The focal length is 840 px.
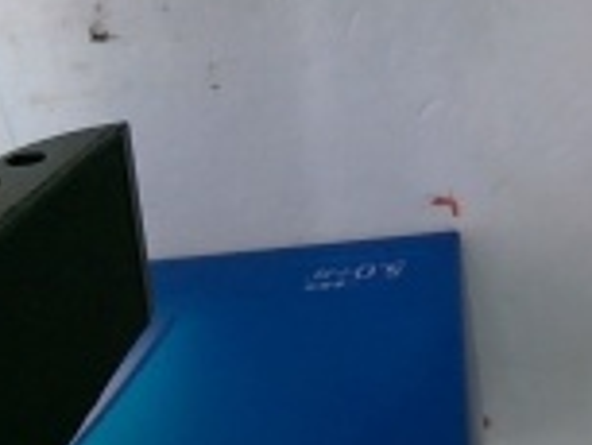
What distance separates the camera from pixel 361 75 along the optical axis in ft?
0.963

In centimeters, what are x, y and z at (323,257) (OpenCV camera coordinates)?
(1.1, 1.2, 30.7)

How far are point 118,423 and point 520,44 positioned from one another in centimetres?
17.1

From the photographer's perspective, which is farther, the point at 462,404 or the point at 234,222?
the point at 234,222

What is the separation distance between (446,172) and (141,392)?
12.7 cm

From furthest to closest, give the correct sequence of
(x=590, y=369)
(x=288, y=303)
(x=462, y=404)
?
(x=590, y=369) → (x=288, y=303) → (x=462, y=404)

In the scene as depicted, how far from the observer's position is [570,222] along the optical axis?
0.990 feet

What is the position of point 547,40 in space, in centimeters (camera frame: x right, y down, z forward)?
(8.7, -6.3, 27.8)

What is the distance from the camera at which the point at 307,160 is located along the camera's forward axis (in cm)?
30.9

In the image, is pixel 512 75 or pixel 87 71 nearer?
pixel 512 75

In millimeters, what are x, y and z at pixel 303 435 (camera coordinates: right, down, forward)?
(3, 52, 215)

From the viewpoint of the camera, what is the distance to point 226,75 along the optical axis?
30.2cm

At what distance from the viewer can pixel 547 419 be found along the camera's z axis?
1.099 ft

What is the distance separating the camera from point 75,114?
31.7 cm

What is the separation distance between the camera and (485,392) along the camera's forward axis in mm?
335

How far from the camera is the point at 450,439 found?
7.92 inches

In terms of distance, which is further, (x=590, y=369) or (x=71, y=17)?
(x=590, y=369)

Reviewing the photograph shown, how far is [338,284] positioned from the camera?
0.285 m

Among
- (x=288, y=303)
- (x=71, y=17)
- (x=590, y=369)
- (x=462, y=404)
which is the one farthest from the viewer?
(x=590, y=369)

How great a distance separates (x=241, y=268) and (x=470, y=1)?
0.124 m

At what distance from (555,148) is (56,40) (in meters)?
0.179
